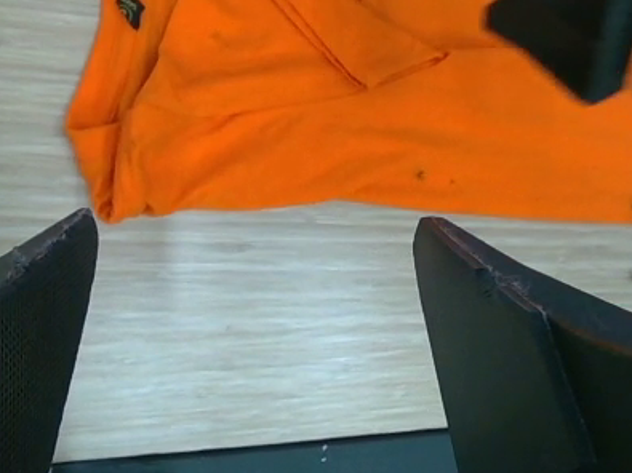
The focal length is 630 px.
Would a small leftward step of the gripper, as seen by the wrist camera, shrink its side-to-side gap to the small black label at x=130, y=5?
yes
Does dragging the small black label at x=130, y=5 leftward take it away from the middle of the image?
yes
